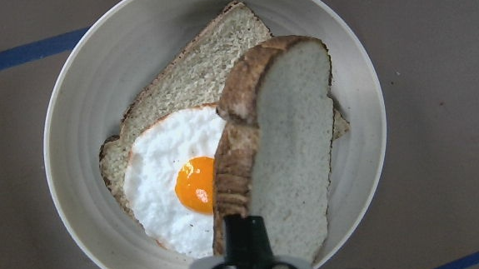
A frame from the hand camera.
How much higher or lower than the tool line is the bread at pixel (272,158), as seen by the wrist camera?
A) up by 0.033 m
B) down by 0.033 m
A) up by 0.033 m
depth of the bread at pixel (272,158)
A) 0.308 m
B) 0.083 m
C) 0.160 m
C) 0.160 m
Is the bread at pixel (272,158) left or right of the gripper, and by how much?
right by 0.012 m
